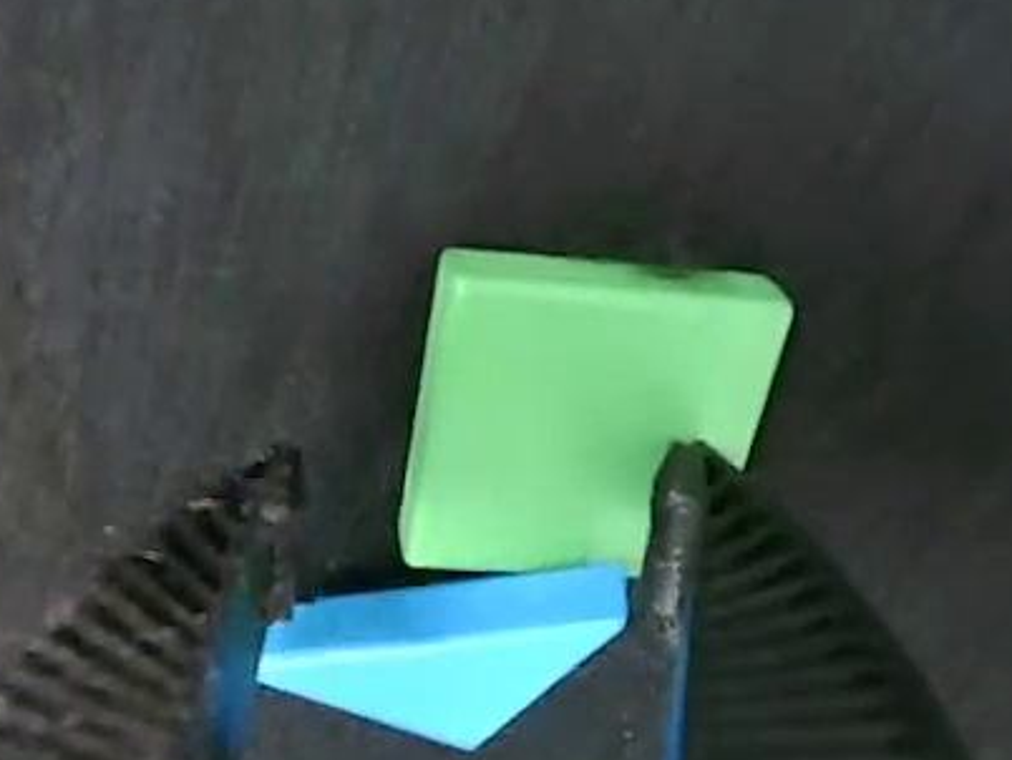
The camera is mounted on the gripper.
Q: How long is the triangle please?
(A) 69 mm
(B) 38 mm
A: (B) 38 mm
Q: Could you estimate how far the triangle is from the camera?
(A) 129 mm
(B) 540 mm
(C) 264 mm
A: (A) 129 mm
